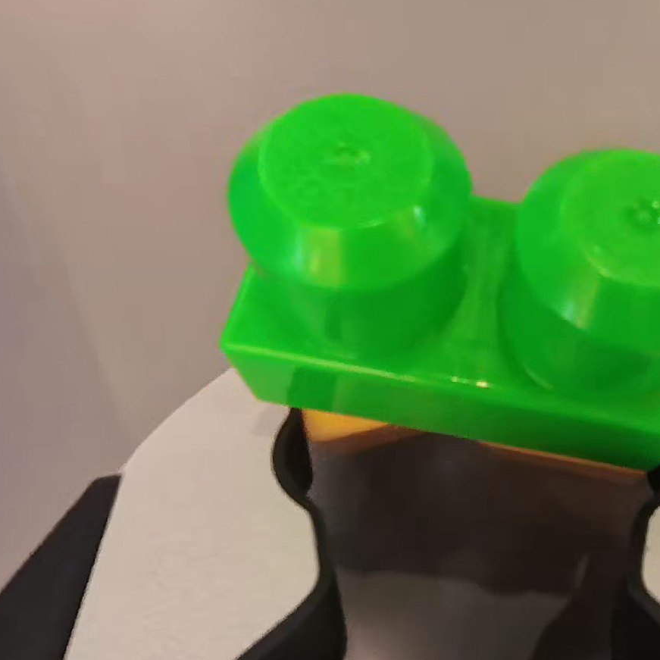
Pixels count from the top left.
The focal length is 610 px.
**What distance separates point 356,553 from the camera, in inches? No need to be exact.**
6 inches

**What distance separates point 7,613 from the camera, in inches? No need to be exact.**
3 inches

**What distance separates point 349,441 from the camera, in inches? No need to be exact.**
5 inches

